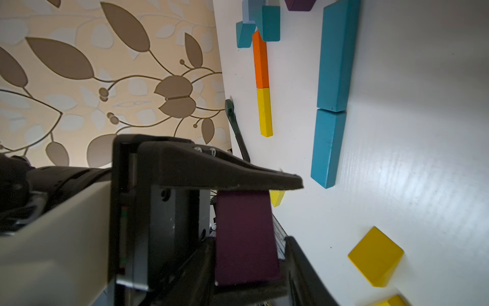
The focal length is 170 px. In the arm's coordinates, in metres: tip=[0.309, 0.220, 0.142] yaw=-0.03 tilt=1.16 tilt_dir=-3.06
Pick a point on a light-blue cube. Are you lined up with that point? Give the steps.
Light-blue cube: pixel (330, 121)
Spot straight below the gripper: (401, 178)
Error right in the picture ~ -0.072 m
Error up in the picture ~ 0.020 m
Picture right, in the arm's axes = (cos(yaw), sin(yaw)) = (cos(-0.03), sin(-0.03)) = (1.000, -0.030)
Picture up, in the arm's axes = (-sin(yaw), cos(yaw)) = (0.030, 1.000)
Move = error right * picture right + error up * picture up = -0.072 * (1.000, -0.030) + 0.020 * (0.030, 1.000) = (-0.071, 0.022) m
Goal = tip + move = (0.309, 0.220) + (-0.071, 0.022) = (0.238, 0.242) m
Distance to move = sqrt((-0.071)**2 + 0.022**2) = 0.074 m
Lined up (within 0.02 m)? 0.074 >= 0.02, so no
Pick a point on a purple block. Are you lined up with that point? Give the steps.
Purple block: pixel (247, 259)
Spot straight below the gripper: (401, 178)
Error right in the picture ~ 0.005 m, ignoring height (the point only appears left of the landing spot because of the viewpoint)
Error up in the picture ~ 0.000 m
Picture right, in the arm's axes = (cos(yaw), sin(yaw)) = (cos(-0.03), sin(-0.03)) = (1.000, -0.030)
Picture up, in the arm's axes = (-sin(yaw), cos(yaw)) = (0.030, 1.000)
Move = error right * picture right + error up * picture up = 0.005 * (1.000, -0.030) + 0.000 * (0.030, 1.000) = (0.005, 0.000) m
Goal = tip + move = (0.309, 0.220) + (0.005, 0.000) = (0.314, 0.220) m
Distance to move = sqrt(0.005**2 + 0.000**2) = 0.005 m
Lined up (within 0.02 m)? 0.005 < 0.02, so yes
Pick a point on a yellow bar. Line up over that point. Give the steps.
Yellow bar: pixel (262, 91)
Spot straight below the gripper: (401, 178)
Error right in the picture ~ -0.226 m
Error up in the picture ~ 0.011 m
Picture right, in the arm's axes = (cos(yaw), sin(yaw)) = (cos(-0.03), sin(-0.03)) = (1.000, -0.030)
Picture up, in the arm's axes = (-sin(yaw), cos(yaw)) = (0.030, 1.000)
Move = error right * picture right + error up * picture up = -0.226 * (1.000, -0.030) + 0.011 * (0.030, 1.000) = (-0.226, 0.018) m
Goal = tip + move = (0.309, 0.220) + (-0.226, 0.018) = (0.083, 0.238) m
Distance to move = sqrt((-0.226)**2 + 0.018**2) = 0.227 m
Lined up before moving (within 0.02 m)? 0.227 >= 0.02, so no
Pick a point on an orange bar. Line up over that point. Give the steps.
Orange bar: pixel (260, 66)
Spot straight below the gripper: (401, 178)
Error right in the picture ~ -0.234 m
Error up in the picture ~ 0.050 m
Picture right, in the arm's axes = (cos(yaw), sin(yaw)) = (cos(-0.03), sin(-0.03)) = (1.000, -0.030)
Picture up, in the arm's axes = (-sin(yaw), cos(yaw)) = (0.030, 1.000)
Move = error right * picture right + error up * picture up = -0.234 * (1.000, -0.030) + 0.050 * (0.030, 1.000) = (-0.233, 0.057) m
Goal = tip + move = (0.309, 0.220) + (-0.233, 0.057) = (0.076, 0.277) m
Distance to move = sqrt((-0.233)**2 + 0.057**2) = 0.240 m
Lined up before moving (within 0.02 m)? 0.240 >= 0.02, so no
